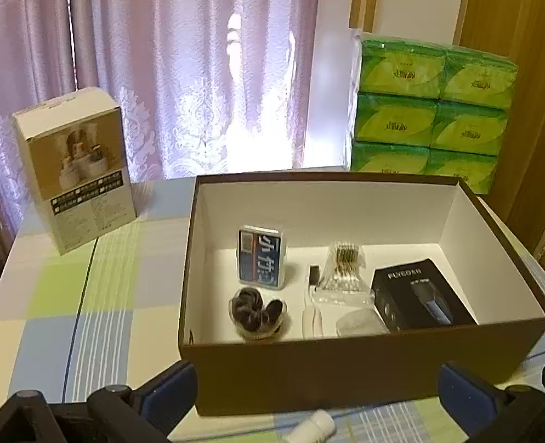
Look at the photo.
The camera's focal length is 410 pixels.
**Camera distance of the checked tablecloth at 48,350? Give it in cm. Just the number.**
40.7

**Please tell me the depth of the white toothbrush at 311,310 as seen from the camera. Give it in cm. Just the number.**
46.7

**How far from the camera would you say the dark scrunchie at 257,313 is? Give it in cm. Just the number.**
41.9

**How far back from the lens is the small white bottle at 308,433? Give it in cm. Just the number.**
32.7

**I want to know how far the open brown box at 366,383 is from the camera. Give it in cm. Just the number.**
34.1

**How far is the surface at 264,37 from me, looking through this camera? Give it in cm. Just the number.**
133.7

